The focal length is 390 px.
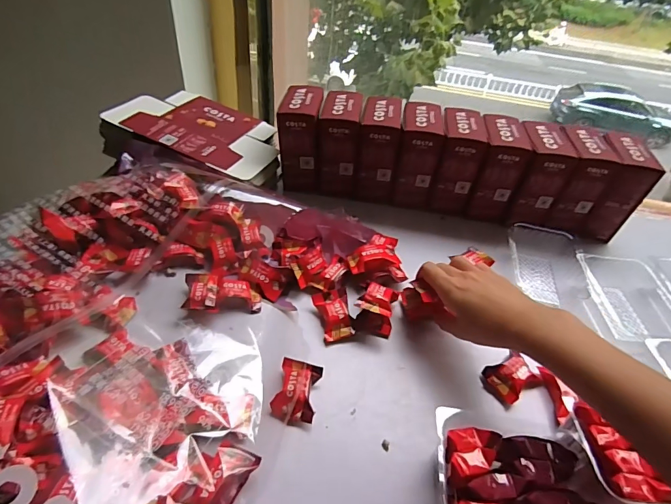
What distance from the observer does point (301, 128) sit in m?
0.512

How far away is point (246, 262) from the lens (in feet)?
1.495

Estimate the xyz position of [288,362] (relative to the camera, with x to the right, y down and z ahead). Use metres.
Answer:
(-0.045, 0.106, 0.376)

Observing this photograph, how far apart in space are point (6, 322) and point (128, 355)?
0.127m

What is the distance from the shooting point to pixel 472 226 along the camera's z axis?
1.869 feet

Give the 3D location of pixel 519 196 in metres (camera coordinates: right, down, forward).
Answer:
(0.252, -0.075, 0.537)

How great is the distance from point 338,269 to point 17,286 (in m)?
0.302

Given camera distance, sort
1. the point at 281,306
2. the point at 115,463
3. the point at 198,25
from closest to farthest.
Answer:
the point at 115,463 < the point at 281,306 < the point at 198,25

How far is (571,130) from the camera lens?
1.747ft

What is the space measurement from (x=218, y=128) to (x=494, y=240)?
16.68 inches

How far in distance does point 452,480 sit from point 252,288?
26.9cm

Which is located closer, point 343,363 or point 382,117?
point 343,363

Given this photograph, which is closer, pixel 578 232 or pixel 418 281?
pixel 418 281

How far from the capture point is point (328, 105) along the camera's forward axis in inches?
20.91

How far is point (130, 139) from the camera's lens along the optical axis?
21.00 inches

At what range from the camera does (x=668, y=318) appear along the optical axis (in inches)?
18.26

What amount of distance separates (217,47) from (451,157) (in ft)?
2.952

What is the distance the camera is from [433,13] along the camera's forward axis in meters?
2.183

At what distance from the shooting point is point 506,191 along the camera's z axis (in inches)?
21.04

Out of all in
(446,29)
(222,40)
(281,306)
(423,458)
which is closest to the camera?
(423,458)

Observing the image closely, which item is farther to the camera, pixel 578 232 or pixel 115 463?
pixel 578 232

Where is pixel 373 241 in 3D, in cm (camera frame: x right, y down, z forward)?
(4.8, -1.3, 49.2)

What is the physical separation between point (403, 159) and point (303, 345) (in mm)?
283
